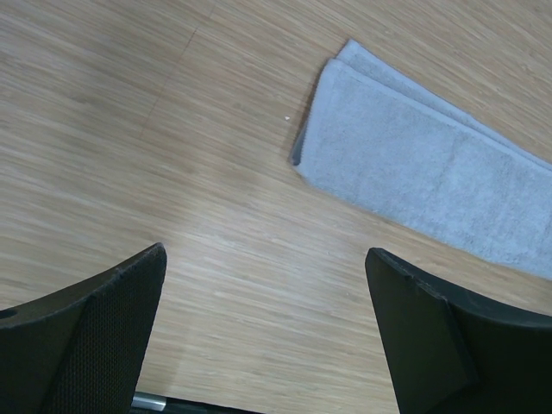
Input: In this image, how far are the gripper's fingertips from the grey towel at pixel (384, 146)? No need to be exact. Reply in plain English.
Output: Straight-line range from the fingertips to the grey towel at pixel (384, 146): 235 millimeters.
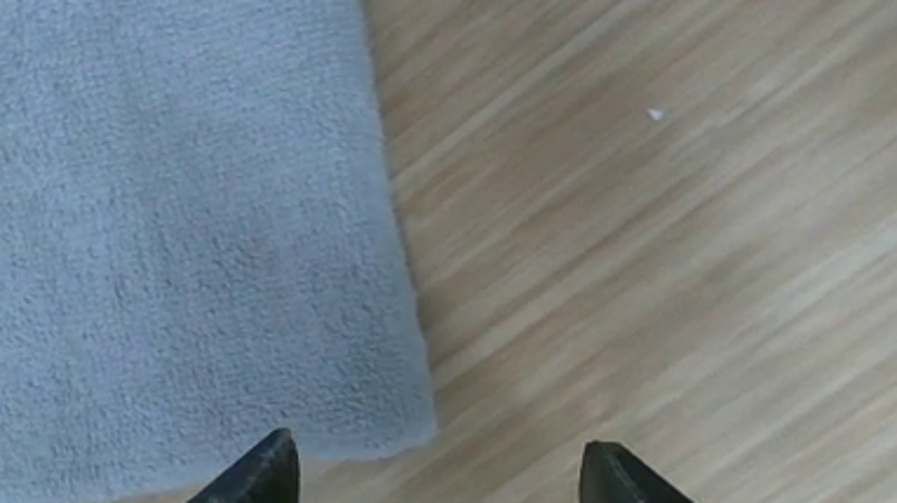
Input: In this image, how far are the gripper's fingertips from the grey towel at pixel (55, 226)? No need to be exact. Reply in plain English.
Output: Straight-line range from the fingertips to the grey towel at pixel (55, 226): 88 millimeters.
